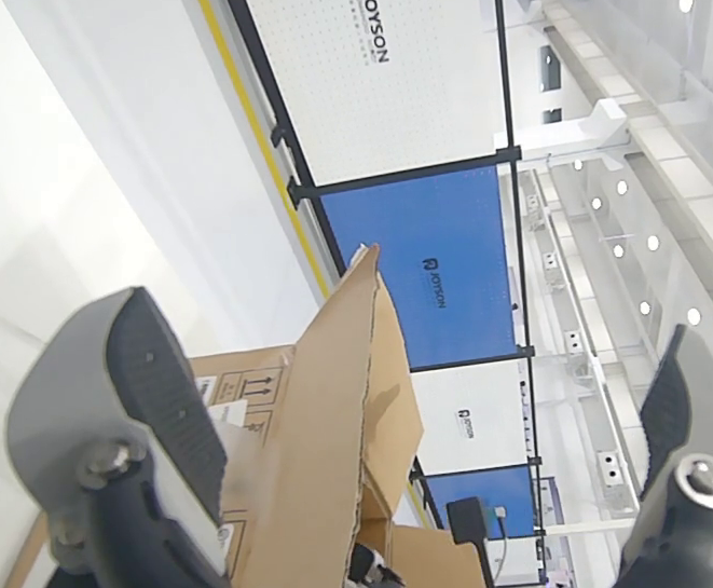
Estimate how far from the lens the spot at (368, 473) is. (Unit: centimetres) I'd estimate 52.6cm.
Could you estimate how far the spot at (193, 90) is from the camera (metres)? I'd estimate 1.950m.
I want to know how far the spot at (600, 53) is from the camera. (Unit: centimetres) 731.0cm or so.
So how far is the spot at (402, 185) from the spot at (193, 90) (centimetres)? Just about 114.2cm.
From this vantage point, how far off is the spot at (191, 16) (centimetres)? Somewhere near 198.7cm.
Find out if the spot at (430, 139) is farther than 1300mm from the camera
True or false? True.
